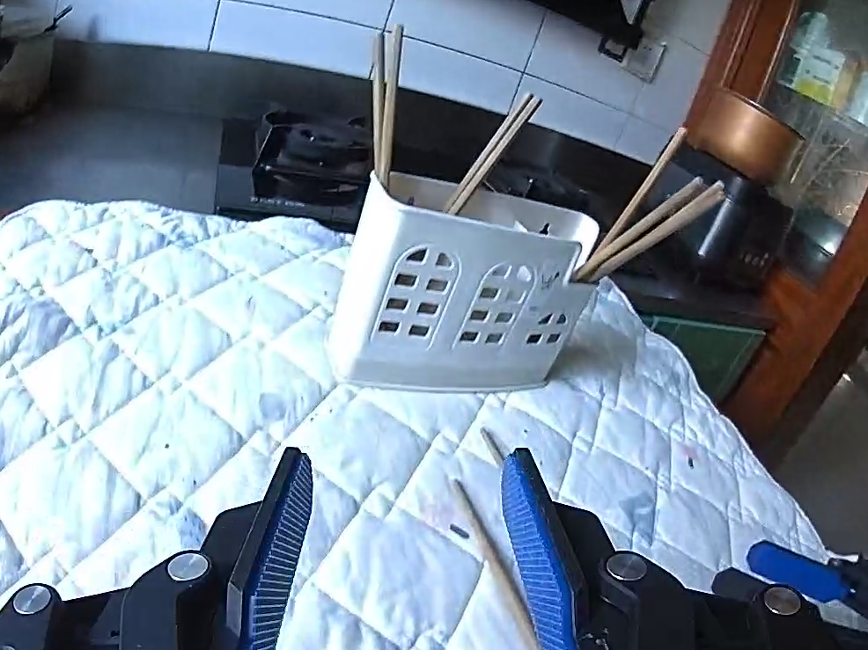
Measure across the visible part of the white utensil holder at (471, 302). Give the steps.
Physical size ≈ 15.6 cm
Opposite edges: (445, 391), (487, 193)
Apparent size = √((487 - 445)² + (391 - 193)²) = 202 px
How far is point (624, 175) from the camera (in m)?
1.294
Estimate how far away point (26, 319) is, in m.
0.327
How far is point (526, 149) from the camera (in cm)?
118.1
